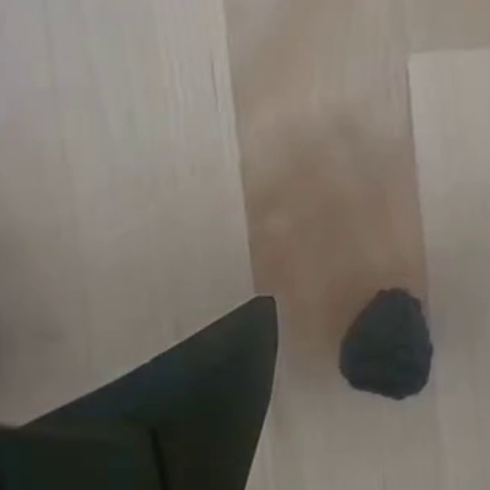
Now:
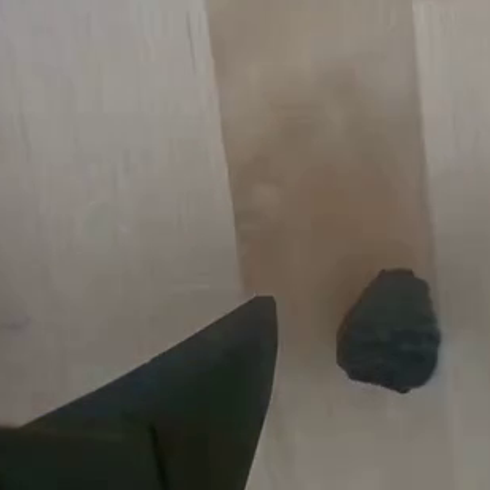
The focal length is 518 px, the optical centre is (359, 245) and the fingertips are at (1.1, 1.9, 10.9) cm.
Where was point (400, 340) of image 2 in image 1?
[396, 351]
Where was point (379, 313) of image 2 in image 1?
[377, 327]
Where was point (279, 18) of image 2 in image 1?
[293, 69]
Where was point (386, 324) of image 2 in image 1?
[383, 337]
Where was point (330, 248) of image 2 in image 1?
[334, 269]
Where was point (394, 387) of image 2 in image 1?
[390, 395]
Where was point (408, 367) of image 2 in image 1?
[404, 376]
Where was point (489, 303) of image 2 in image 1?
[477, 318]
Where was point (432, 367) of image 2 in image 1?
[425, 376]
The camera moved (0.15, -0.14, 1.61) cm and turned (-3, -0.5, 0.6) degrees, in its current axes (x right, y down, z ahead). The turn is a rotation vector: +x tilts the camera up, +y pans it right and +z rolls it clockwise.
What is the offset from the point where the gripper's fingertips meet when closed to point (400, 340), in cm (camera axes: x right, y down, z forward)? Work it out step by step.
Match in image 1: (396, 351)
Lens distortion: small
With the camera's turn undone = (396, 351) rotated by (3, 0.5, -0.6) degrees = (401, 323)
Shift in y = 323 - 340 = -17 px
Pixels from centre = 323 - 245 = 78 px
Depth = (focal length * move down - pixels from centre * move ahead) / shift = (518 * (-0.14) - 78 * 1.61) / (-17) = (-72.52 - 125.58) / (-17) = -198.1 / (-17) = 11.7 cm
Right of the camera = (x - centre x) * depth / focal length = (400 - 359) * 11.7 / 518 = 0.9 cm
Down from the camera = (y - centre y) * depth / focal length = (340 - 245) * 11.7 / 518 = 2.1 cm
From the fingertips = (right, down, depth) - fingertips = (0.9, 2.1, 11.7) - (1.1, 1.9, 10.9) = (-0.2, 0.2, 0.8) cm
Is that point where the fingertips would close? maybe
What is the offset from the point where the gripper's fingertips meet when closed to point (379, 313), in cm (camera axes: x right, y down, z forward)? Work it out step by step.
Match in image 1: (377, 327)
Lens distortion: small, but the shift is too small to rely on once the turn is undone
Depth by eye ≈ 11.8 cm
Right of the camera = (x - centre x) * depth / focal length = (379 - 359) * 11.8 / 518 = 0.5 cm
Down from the camera = (y - centre y) * depth / focal length = (313 - 245) * 11.8 / 518 = 1.5 cm
From the fingertips = (right, down, depth) - fingertips = (0.5, 1.5, 11.8) - (1.1, 1.9, 10.9) = (-0.6, -0.4, 0.9) cm
Is that point where the fingertips would close? maybe
